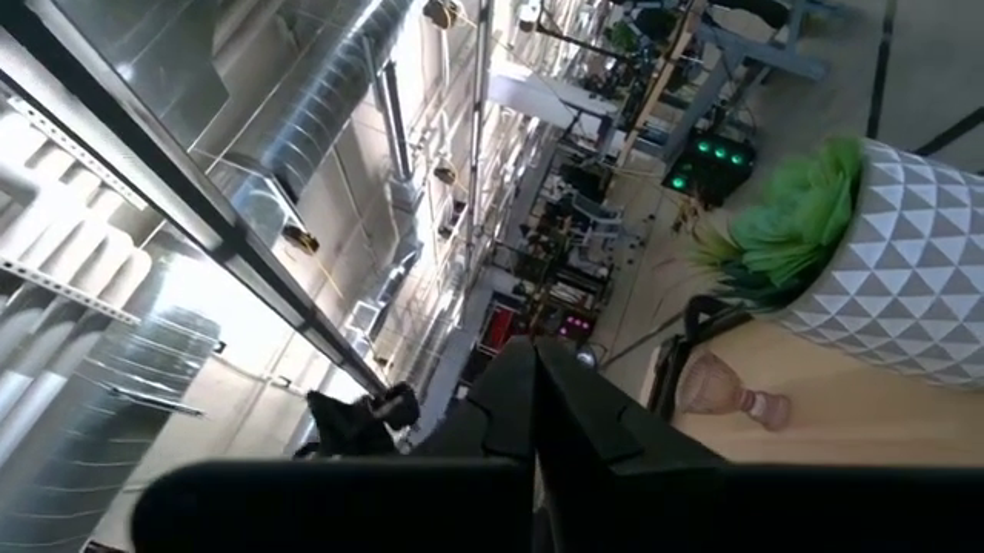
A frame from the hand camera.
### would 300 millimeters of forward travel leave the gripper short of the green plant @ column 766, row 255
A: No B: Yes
A

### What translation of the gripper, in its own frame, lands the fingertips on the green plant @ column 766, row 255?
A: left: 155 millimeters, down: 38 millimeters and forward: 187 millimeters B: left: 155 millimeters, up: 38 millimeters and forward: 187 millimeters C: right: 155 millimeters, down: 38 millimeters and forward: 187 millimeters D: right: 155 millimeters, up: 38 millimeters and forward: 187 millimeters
C

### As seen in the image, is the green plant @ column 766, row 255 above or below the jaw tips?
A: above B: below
A

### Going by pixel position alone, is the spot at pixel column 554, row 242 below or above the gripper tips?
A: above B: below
A

